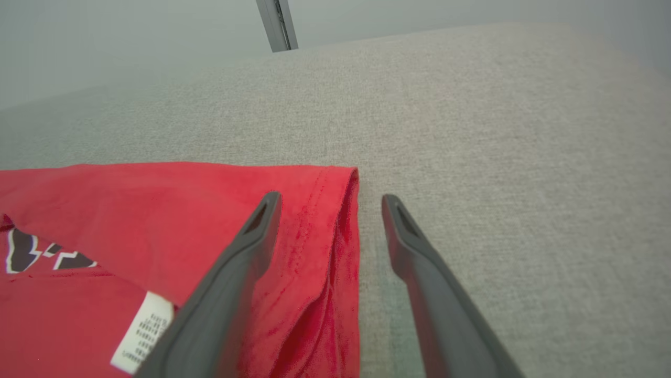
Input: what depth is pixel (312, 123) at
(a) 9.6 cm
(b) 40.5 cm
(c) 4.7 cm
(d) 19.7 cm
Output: d
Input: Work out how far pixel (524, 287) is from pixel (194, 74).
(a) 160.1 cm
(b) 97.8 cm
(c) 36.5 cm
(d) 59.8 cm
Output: c
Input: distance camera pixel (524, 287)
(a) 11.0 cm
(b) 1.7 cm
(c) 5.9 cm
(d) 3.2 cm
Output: a
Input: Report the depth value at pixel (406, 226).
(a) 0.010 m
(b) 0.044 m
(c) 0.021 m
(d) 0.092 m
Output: d
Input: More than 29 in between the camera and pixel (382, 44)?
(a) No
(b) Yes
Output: a
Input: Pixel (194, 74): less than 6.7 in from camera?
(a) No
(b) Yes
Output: a
